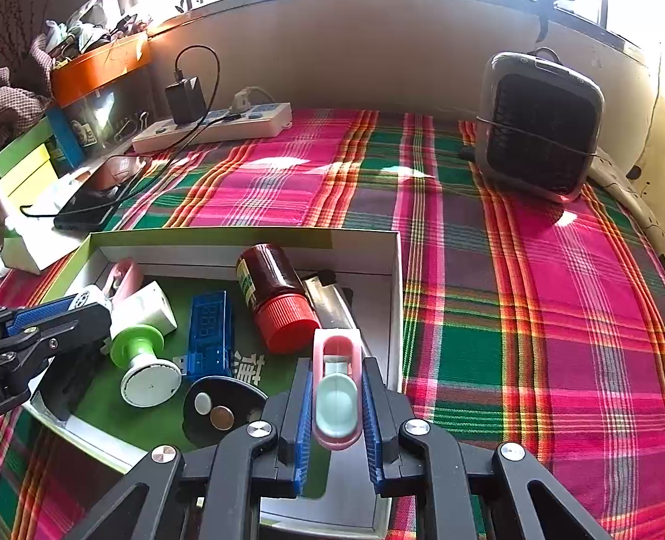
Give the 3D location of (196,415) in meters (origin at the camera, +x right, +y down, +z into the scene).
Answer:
(-0.061, 0.064, 0.120)

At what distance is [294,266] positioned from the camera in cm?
19.2

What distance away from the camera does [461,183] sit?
0.887ft

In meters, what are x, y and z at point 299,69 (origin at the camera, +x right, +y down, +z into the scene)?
(-0.053, -0.329, 0.436)

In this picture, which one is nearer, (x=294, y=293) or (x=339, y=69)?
(x=294, y=293)

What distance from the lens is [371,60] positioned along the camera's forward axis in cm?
39.4

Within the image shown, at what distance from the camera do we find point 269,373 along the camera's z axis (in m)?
0.152

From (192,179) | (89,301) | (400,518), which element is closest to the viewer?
(400,518)

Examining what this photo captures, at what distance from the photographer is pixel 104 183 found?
0.304 meters

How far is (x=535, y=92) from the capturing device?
0.624ft

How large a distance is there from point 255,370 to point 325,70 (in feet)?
1.513

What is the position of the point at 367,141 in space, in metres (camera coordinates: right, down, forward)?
(0.041, -0.150, 0.341)

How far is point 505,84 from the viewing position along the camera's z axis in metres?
0.202

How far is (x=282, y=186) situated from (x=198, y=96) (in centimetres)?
26.5

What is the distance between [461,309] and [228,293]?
143 millimetres

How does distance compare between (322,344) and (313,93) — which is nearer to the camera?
(322,344)

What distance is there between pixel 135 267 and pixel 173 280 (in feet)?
0.107

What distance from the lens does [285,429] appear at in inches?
2.95

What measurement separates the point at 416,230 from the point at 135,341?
0.198m

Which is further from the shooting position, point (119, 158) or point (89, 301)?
point (119, 158)

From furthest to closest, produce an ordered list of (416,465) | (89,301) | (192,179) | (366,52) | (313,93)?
1. (313,93)
2. (366,52)
3. (192,179)
4. (89,301)
5. (416,465)

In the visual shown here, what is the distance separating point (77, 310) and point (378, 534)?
163 mm

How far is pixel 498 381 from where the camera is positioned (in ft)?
0.460
